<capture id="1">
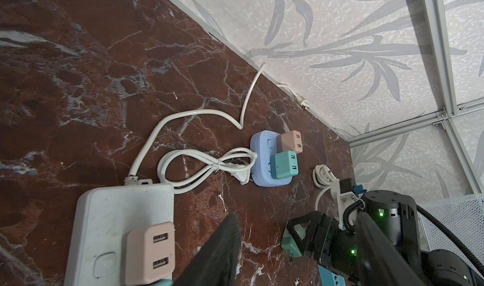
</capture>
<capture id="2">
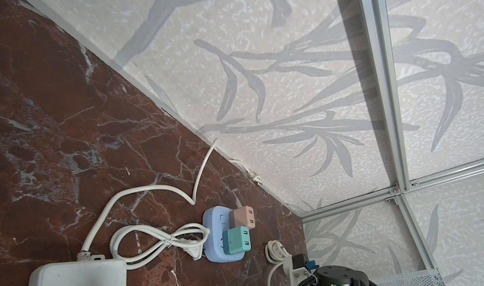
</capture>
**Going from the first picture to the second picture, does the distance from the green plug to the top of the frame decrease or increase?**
increase

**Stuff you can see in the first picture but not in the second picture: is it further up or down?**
down

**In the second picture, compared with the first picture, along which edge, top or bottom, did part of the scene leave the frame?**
bottom

